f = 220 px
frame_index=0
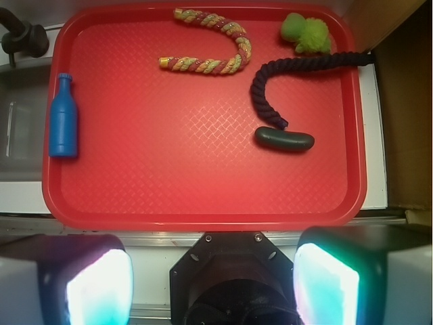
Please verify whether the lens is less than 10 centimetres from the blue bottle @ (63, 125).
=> No.
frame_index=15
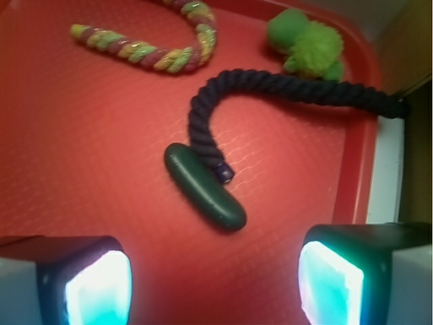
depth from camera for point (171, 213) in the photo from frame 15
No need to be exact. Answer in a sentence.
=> The range from the camera to point (171, 213) in the photo from frame 15 is 16 centimetres.
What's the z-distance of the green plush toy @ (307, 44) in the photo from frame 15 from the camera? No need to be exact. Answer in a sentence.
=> The depth at the green plush toy @ (307, 44) in the photo from frame 15 is 16 centimetres.
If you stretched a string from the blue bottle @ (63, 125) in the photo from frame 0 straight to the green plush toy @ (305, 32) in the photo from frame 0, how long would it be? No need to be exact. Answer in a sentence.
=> The estimated distance from the green plush toy @ (305, 32) in the photo from frame 0 to the blue bottle @ (63, 125) in the photo from frame 0 is 33 centimetres.
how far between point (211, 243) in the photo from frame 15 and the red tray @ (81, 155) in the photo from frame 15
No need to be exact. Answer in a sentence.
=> Point (211, 243) in the photo from frame 15 and the red tray @ (81, 155) in the photo from frame 15 sit about 12 centimetres from each other.
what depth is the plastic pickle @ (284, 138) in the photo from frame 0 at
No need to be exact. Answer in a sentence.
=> The plastic pickle @ (284, 138) in the photo from frame 0 is at a depth of 27 centimetres.
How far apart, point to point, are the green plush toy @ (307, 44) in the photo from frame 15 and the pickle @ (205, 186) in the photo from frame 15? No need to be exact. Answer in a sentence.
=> The green plush toy @ (307, 44) in the photo from frame 15 and the pickle @ (205, 186) in the photo from frame 15 are 13 centimetres apart.
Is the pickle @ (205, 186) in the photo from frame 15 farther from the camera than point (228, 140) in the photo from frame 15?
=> No.
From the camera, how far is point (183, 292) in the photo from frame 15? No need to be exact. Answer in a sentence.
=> The distance from the camera to point (183, 292) in the photo from frame 15 comes out to 15 centimetres.
